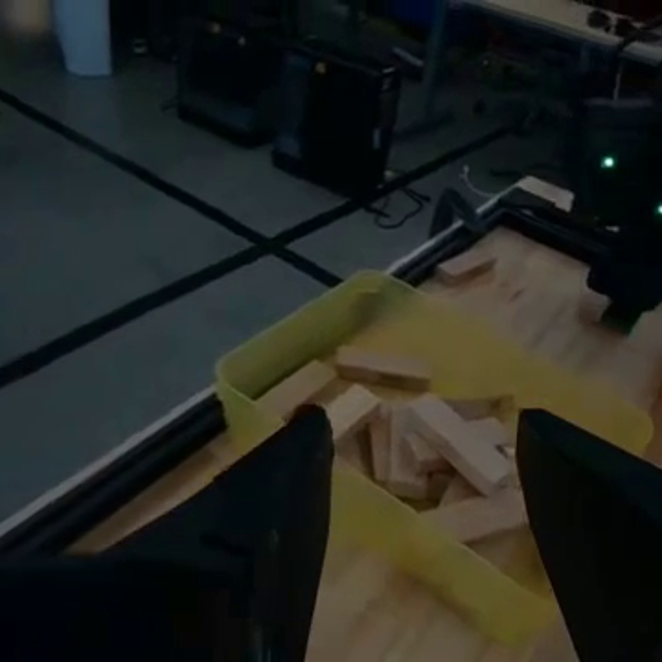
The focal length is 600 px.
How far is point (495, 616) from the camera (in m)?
0.330
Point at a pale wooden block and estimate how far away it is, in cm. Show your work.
Position in the image: (398, 370)
Edges: (335, 360), (431, 377)
Span in pixels = sqrt((431 - 335)^2 + (377 - 360)^2) = 97 px
Actual span ≈ 7.9 cm
Depth = focal length * actual span / span in pixels = 600 * 7.9 / 97 = 48.9 cm
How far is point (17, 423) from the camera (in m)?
1.426
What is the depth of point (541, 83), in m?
3.601
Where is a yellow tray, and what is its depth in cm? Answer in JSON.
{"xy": [372, 313], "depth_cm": 51.9}
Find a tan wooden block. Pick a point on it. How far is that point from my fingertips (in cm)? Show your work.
Where the fingertips would meet: at (434, 440), depth ≈ 11.0 cm
Tan wooden block: at (458, 440), depth ≈ 38.2 cm
Ahead = object depth - fingertip depth = 38.2 - 11.0 = 27.2 cm
Right of the fingertips ≈ 4.1 cm
Down from the fingertips ≈ 4.8 cm
Straight-line distance = sqrt(ahead^2 + right^2 + down^2) = sqrt(27.2^2 + 4.1^2 + 4.8^2) = 27.9 cm
